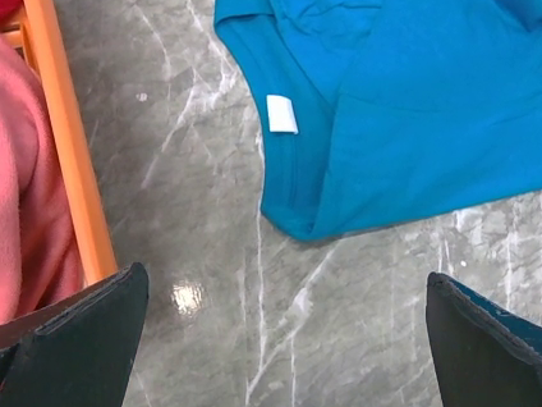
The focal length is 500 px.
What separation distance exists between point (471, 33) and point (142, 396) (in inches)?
14.08

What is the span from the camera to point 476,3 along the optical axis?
1.318 feet

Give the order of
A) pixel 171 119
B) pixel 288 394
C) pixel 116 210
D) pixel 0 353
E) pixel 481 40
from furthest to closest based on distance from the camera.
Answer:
pixel 481 40, pixel 171 119, pixel 116 210, pixel 288 394, pixel 0 353

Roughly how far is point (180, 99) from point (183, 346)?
16.9 cm

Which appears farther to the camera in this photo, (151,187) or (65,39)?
(65,39)

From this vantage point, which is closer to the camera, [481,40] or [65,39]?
[65,39]

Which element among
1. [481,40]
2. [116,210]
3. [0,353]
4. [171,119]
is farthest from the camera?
[481,40]

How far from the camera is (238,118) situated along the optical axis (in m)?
0.361

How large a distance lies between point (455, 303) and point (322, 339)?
0.718 ft

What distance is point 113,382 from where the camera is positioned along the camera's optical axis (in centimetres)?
12.5

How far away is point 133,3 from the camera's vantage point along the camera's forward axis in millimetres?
378

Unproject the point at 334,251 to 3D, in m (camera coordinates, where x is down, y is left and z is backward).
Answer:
(0.033, -0.044, -0.342)

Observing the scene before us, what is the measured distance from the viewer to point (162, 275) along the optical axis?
1.067 ft

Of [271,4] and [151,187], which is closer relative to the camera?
[151,187]

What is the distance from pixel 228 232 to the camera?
33.8 centimetres

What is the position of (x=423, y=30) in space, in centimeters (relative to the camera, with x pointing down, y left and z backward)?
(-13.5, -11.9, -38.7)

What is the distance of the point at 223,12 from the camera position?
37.5 cm

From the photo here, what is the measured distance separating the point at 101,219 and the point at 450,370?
0.117 metres

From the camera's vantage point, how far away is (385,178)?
0.338 m

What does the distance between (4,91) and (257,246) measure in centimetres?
19.6

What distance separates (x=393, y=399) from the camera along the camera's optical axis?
1.044ft

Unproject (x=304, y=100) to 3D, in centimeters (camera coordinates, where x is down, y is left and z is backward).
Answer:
(-7.5, -2.5, -36.7)

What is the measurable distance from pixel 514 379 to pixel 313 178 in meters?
0.273
